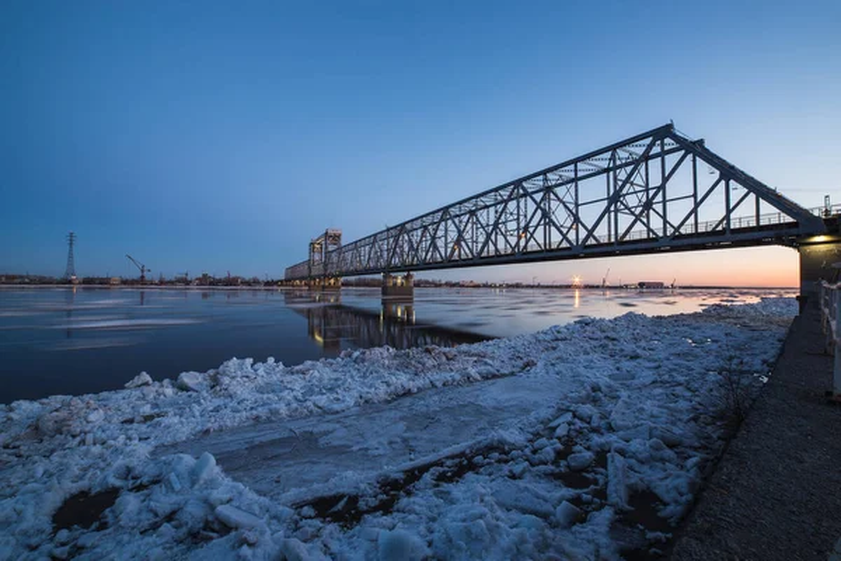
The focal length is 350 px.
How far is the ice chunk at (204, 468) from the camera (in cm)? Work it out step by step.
Edge pixels: (207, 452), (195, 485)
Real span ~ 37.5 cm
Apparent span = sqrt((207 - 195)**2 + (485 - 452)**2) = 35 px
Distance from the camera = focal length * real span / apparent span = 350 * 37.5 / 35 = 375.0 cm
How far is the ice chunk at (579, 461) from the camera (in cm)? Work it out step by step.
Edge pixels: (567, 463), (594, 459)
Real span ~ 30.6 cm
Apparent span = sqrt((594 - 567)**2 + (463 - 459)**2) = 27 px
Distance from the camera = focal length * real span / apparent span = 350 * 30.6 / 27 = 396.7 cm
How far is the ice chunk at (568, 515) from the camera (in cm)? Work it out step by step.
Edge pixels: (554, 513), (582, 513)
Real span ~ 23.4 cm
Apparent span = 582 - 554 = 28 px
Distance from the camera = focal length * real span / apparent span = 350 * 23.4 / 28 = 292.5 cm
